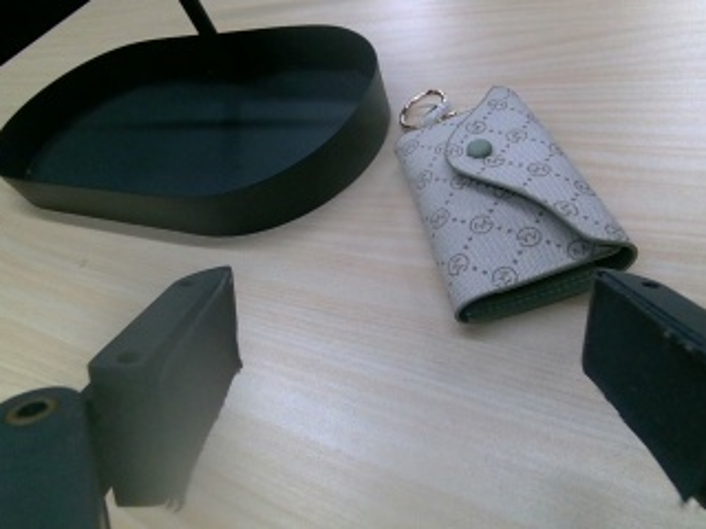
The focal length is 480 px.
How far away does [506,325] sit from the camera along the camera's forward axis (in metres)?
0.174

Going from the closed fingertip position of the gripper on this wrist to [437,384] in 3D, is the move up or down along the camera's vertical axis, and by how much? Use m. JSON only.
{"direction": "down", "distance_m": 0.036}

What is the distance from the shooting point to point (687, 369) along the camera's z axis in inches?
2.63

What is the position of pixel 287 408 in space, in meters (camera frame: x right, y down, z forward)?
(-0.024, 0.054, 0.179)

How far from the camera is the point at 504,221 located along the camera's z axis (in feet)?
0.577

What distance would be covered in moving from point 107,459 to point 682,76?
277 mm

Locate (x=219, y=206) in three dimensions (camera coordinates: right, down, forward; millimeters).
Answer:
(-64, -28, 232)

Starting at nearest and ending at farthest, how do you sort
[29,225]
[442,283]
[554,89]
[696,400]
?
[696,400]
[442,283]
[554,89]
[29,225]

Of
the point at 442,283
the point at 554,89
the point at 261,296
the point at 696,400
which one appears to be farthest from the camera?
the point at 554,89

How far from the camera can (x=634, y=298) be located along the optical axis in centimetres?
8.0

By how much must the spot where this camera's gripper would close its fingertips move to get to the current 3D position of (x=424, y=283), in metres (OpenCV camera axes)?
(0.017, 0.001, 0.084)

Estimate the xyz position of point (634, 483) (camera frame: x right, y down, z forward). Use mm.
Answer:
(80, 62, 132)

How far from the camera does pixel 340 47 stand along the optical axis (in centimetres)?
30.0

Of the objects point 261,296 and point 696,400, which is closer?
point 696,400

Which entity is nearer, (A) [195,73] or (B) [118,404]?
(B) [118,404]

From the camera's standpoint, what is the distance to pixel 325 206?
24.3 cm

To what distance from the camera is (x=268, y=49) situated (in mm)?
330

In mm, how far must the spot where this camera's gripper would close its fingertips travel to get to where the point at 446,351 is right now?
71

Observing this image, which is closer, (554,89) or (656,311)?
(656,311)

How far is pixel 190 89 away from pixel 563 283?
31.2 centimetres

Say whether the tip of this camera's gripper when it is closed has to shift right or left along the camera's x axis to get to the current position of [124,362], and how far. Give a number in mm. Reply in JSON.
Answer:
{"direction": "left", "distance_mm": 44}

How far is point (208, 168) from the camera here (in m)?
0.292

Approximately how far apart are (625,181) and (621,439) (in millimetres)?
110

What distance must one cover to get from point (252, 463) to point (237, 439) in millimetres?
12

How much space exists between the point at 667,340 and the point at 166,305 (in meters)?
0.081

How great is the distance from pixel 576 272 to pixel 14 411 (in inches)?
6.47

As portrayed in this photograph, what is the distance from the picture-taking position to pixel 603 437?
14.2cm
